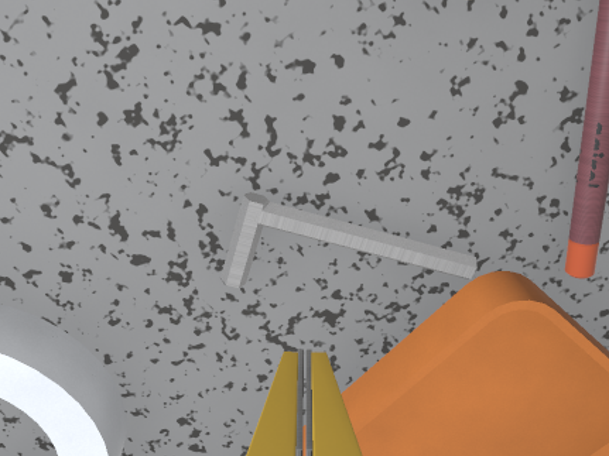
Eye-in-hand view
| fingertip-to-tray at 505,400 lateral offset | right: 8 cm |
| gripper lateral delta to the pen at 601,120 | right: 9 cm |
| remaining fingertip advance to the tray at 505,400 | 5 cm |
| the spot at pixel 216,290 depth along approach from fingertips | 5 cm |
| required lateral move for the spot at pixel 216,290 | left |
